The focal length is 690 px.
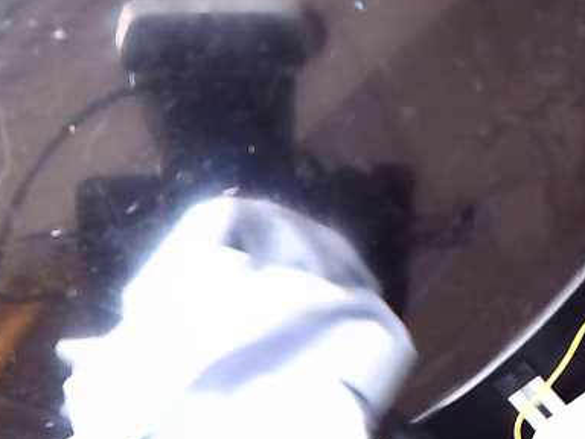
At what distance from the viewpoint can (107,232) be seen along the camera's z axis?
0.467 feet

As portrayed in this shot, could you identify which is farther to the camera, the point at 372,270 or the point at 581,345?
the point at 581,345

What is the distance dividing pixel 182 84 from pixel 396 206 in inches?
1.95

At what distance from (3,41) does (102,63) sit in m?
0.02

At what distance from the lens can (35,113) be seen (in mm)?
136

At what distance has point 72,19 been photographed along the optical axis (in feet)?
0.43

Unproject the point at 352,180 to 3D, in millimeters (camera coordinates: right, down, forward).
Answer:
(12, -8, 143)

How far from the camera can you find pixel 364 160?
142 millimetres

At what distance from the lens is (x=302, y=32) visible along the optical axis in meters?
0.14

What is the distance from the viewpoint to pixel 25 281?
144mm

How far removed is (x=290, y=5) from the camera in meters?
0.13

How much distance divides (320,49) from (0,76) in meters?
0.06

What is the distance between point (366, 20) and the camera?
135 mm

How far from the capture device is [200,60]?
135mm

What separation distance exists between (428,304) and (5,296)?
91 mm

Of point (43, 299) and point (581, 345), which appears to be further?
point (581, 345)

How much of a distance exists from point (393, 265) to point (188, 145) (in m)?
0.05

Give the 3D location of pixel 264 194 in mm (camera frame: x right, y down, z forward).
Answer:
(-6, -5, 142)

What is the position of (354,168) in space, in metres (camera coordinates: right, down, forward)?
(0.012, -0.010, 0.142)

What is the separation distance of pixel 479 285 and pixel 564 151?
0.103ft
